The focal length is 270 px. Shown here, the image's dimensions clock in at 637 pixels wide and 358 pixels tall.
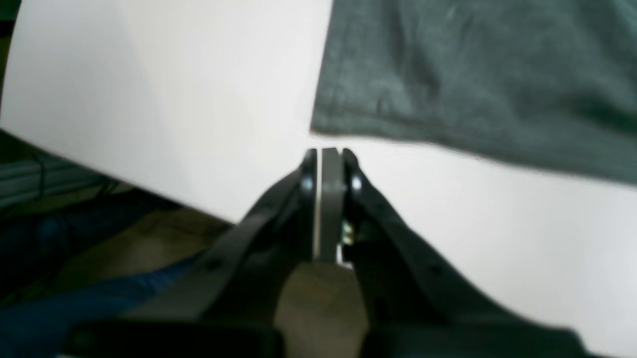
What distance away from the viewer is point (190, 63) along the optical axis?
0.497 feet

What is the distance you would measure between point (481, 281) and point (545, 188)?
0.186ft

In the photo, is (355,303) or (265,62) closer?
(265,62)

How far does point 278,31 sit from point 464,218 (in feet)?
0.45

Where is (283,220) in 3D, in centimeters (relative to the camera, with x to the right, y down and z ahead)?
(-1.3, 1.2, 8.5)

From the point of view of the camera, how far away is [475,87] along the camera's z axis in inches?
5.26

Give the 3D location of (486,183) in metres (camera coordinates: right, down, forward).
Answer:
(0.082, 0.001, 0.135)

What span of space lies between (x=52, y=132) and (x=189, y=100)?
0.350 feet

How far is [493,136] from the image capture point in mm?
133

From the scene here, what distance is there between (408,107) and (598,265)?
0.12 metres

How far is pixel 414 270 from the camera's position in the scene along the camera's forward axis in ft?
0.20

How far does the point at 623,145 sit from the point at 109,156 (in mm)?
282

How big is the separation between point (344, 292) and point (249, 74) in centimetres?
93.3

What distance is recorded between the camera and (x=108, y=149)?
0.17 metres

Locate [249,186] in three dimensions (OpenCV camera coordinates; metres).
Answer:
(-0.043, 0.003, 0.158)

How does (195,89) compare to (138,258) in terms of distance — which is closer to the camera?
(195,89)

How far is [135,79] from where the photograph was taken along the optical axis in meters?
0.16

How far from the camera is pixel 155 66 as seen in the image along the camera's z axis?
0.511 ft

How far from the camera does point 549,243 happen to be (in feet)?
0.44

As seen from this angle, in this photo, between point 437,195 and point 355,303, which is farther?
point 355,303

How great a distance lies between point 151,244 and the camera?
1025mm
